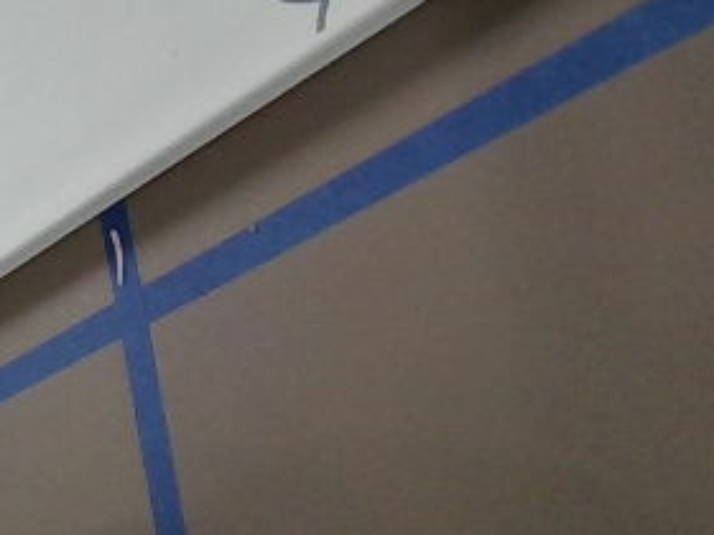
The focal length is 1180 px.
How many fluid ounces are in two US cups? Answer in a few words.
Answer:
16 fluid ounces
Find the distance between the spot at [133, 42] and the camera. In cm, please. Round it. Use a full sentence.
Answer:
The range from the camera to the spot at [133, 42] is 30 cm.
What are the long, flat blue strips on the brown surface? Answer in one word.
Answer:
Tape
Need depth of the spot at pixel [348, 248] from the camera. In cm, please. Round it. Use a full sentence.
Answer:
The camera is separated from the spot at pixel [348, 248] by 25 cm.
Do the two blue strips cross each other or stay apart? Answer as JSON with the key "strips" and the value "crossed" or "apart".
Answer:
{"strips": "crossed"}
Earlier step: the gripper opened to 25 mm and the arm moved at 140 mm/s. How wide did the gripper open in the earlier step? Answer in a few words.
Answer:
25 mm
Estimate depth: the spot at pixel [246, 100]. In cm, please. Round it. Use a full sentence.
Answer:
The spot at pixel [246, 100] appears at a camera distance of 26 cm.
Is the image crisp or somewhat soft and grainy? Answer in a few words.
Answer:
Somewhat soft and grainy
